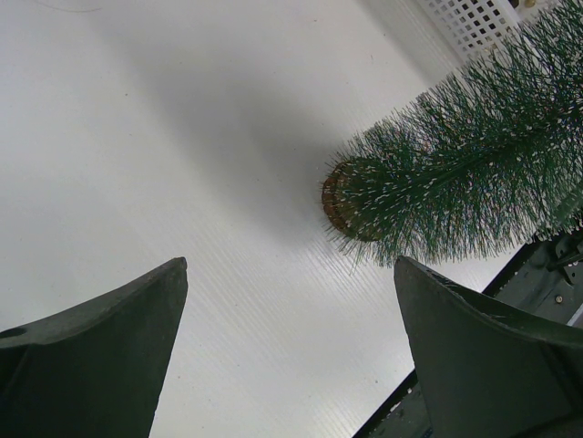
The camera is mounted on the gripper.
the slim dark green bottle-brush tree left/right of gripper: right
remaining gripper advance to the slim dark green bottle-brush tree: 77 millimeters
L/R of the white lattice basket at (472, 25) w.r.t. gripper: right
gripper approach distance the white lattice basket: 312 millimeters
